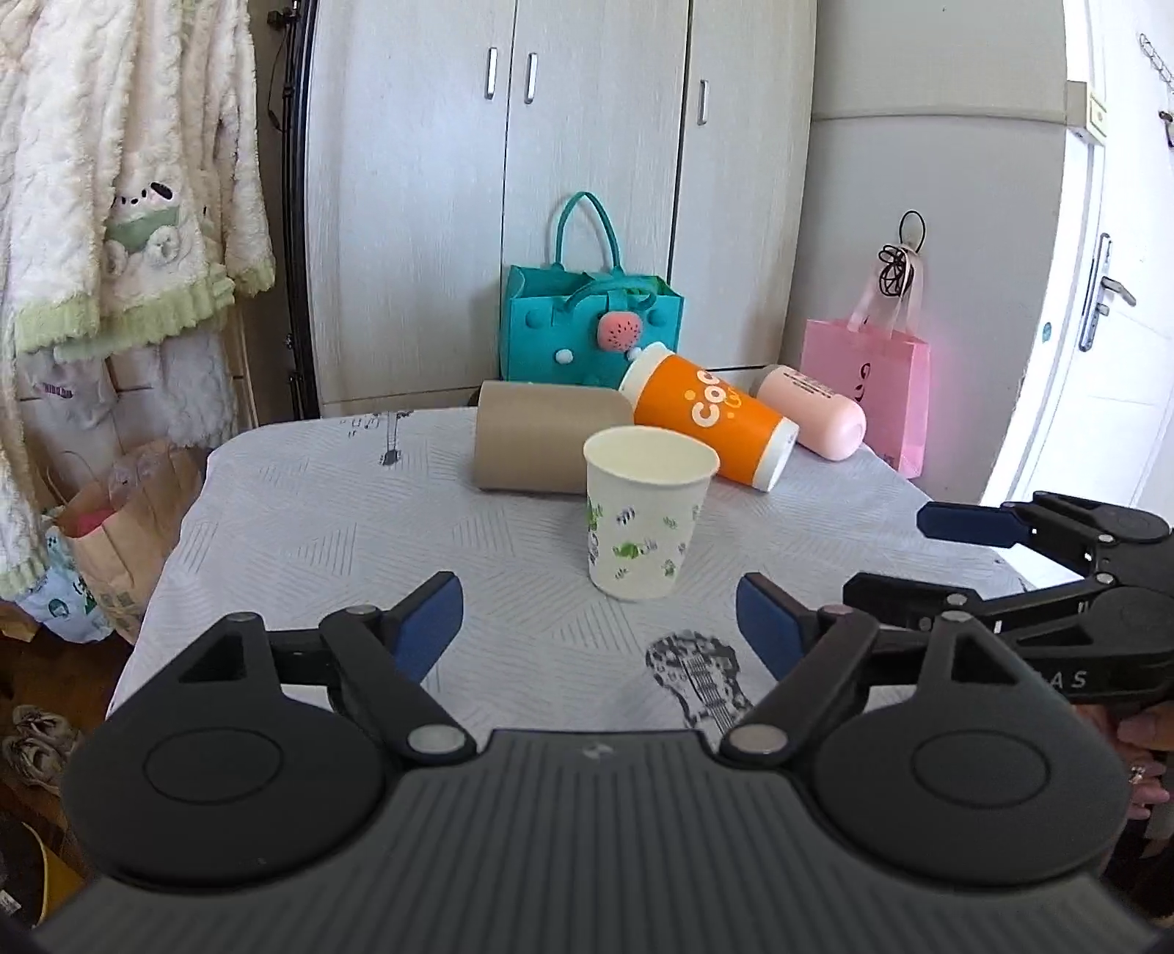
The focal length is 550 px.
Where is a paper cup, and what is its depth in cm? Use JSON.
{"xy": [646, 475], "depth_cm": 28.2}
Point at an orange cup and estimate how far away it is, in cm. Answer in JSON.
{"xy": [670, 392], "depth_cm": 41.8}
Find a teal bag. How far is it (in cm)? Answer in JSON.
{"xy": [552, 310], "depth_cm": 81.7}
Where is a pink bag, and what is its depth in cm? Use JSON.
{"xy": [874, 359], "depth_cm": 93.5}
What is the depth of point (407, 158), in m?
0.80
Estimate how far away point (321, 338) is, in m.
0.88
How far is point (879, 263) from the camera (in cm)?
91.2
